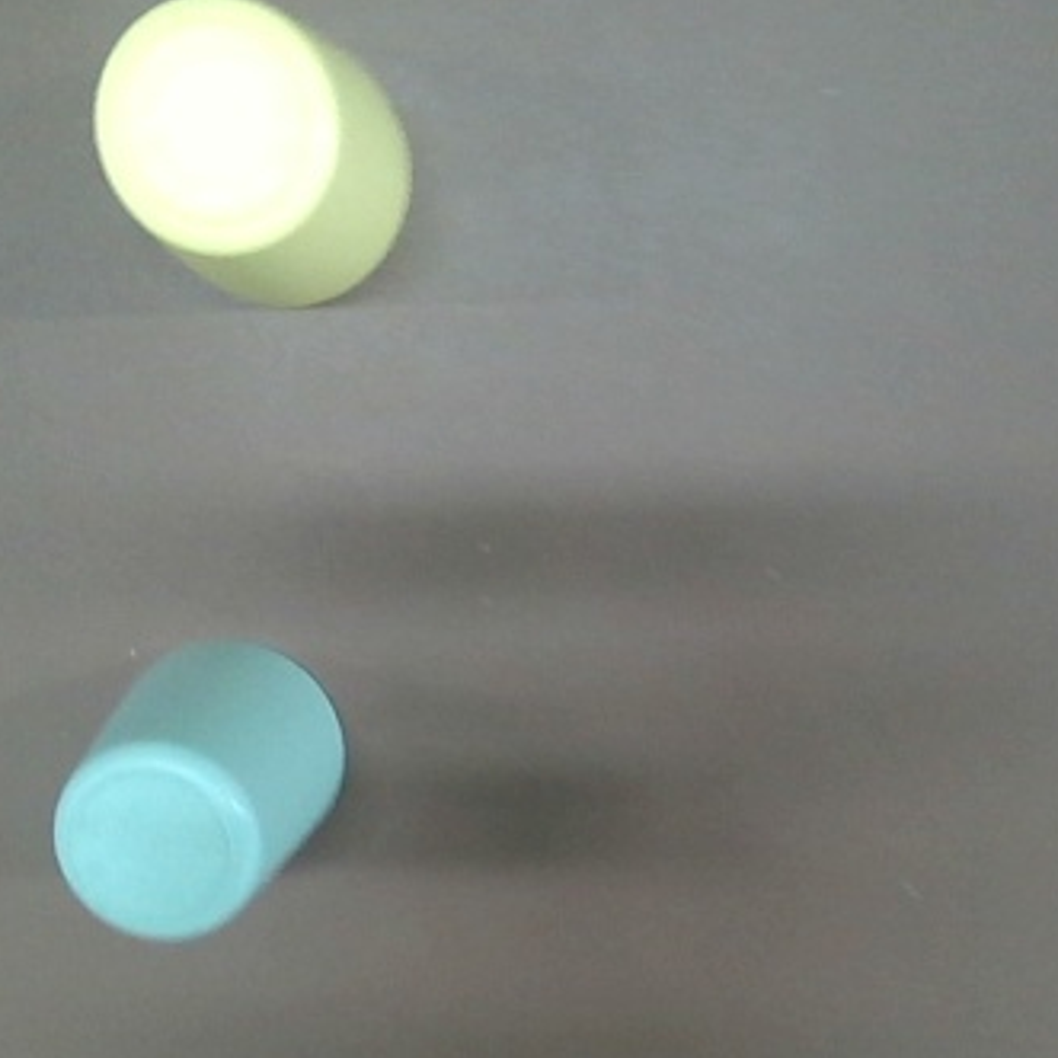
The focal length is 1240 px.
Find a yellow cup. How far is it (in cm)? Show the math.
Pixel: (250, 145)
Edges: (180, 256), (321, 43)
Span in the image = √((321 - 180)² + (256 - 43)²) = 255 px
Real span ≈ 5.7 cm
Depth = focal length · real span / span in the image = 1240 · 5.7 / 255 = 27.7 cm
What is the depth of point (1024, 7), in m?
0.34
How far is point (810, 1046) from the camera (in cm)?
42.6
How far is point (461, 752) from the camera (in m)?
0.40
